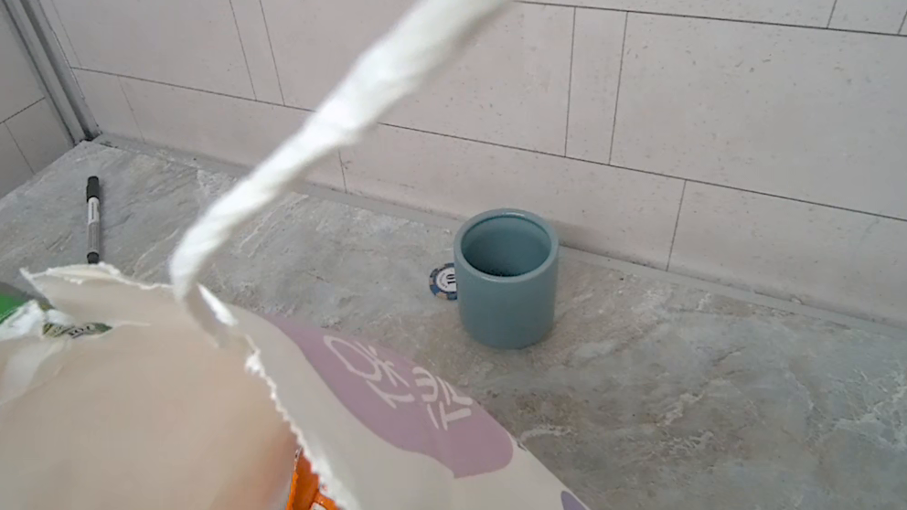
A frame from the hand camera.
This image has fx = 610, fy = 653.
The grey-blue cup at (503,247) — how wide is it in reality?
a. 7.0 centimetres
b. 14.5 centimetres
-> a
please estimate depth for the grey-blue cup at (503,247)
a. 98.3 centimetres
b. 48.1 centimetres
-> b
